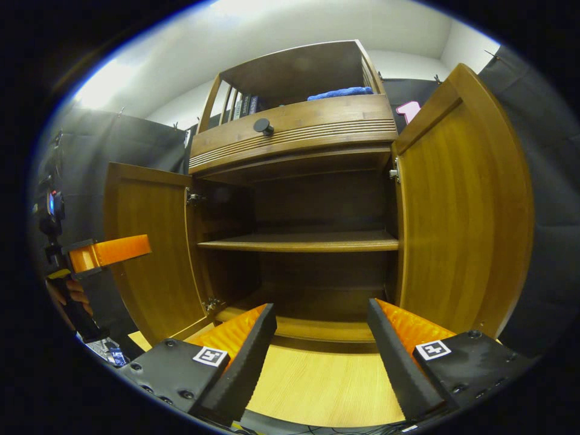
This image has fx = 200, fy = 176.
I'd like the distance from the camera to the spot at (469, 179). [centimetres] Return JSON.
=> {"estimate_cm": 11.2}
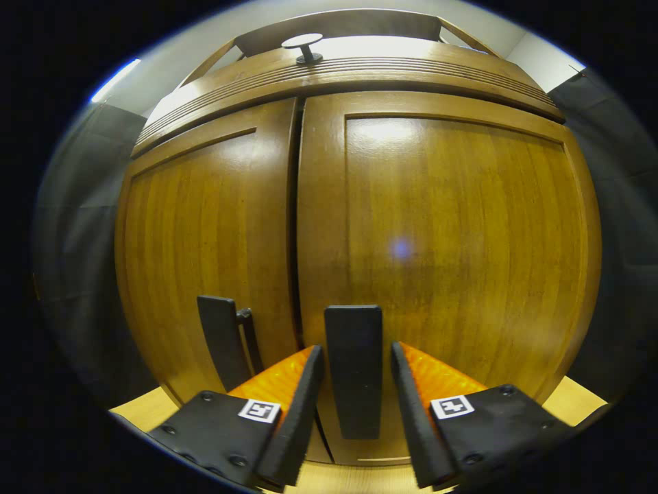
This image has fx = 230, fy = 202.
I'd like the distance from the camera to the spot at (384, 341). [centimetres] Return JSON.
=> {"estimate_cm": 13.6}
